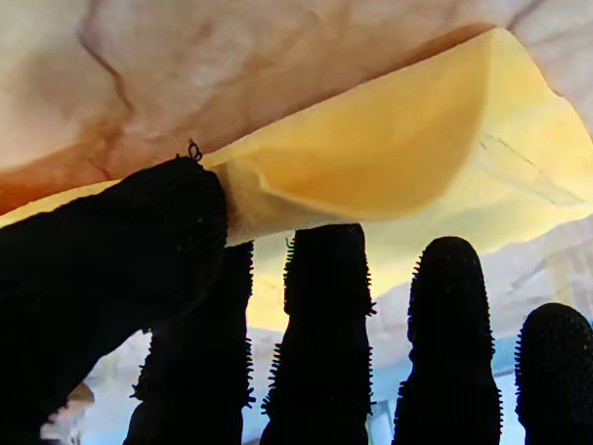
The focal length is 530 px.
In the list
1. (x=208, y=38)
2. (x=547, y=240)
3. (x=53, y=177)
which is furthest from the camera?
(x=547, y=240)

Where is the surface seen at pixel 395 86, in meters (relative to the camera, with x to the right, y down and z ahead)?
(0.019, -0.026, 0.104)

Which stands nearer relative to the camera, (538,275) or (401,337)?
(538,275)

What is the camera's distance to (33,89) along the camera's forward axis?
0.096m

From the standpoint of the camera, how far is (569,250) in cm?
22.2

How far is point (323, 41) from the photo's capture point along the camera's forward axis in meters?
0.093

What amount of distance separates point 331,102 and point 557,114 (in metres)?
0.053

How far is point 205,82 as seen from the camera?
100mm

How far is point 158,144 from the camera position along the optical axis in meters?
0.116

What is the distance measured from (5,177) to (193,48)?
0.060 m

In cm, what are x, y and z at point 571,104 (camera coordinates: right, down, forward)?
(6.2, -2.7, 11.9)

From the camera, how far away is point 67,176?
125 millimetres

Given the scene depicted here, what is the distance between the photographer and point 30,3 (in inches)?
3.11

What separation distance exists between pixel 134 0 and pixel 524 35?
6.8 cm

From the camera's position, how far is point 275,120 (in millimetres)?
114

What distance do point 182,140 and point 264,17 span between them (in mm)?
39

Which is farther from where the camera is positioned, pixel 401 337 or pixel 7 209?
pixel 401 337

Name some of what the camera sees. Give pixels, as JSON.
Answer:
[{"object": "folded yellow cloth", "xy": [379, 165]}]
